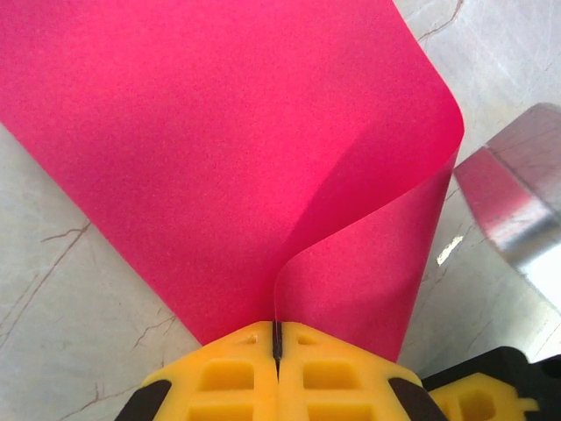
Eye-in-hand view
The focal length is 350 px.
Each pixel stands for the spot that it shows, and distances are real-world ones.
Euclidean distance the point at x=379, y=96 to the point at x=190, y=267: 7 cm
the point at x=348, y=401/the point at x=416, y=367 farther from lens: the point at x=416, y=367
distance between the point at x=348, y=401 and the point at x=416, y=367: 8 cm
